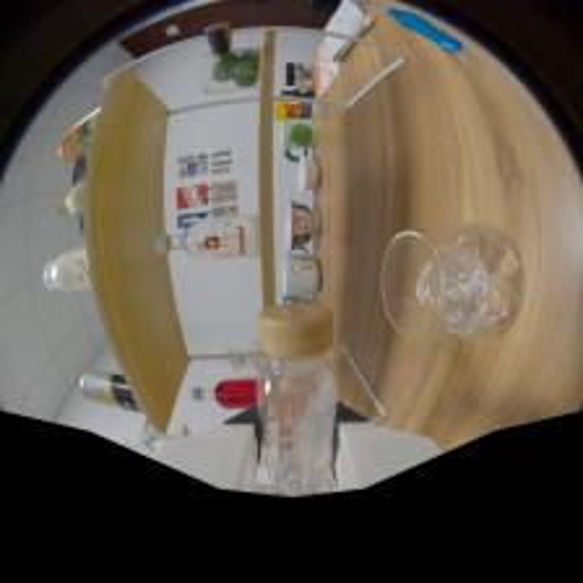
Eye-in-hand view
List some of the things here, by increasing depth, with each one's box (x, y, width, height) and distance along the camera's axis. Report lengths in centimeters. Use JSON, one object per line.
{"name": "glass of ice", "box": [380, 226, 143, 115], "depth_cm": 9.5}
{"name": "wooden shelf", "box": [258, 31, 18, 276], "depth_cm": 16.9}
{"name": "wooden shelf", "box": [86, 70, 104, 362], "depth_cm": 17.9}
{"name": "red bottle", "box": [193, 377, 65, 32], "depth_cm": 24.2}
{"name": "white mug", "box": [297, 156, 23, 37], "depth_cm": 52.1}
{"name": "white mug", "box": [284, 198, 36, 52], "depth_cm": 53.9}
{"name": "white mug", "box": [281, 250, 39, 49], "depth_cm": 59.6}

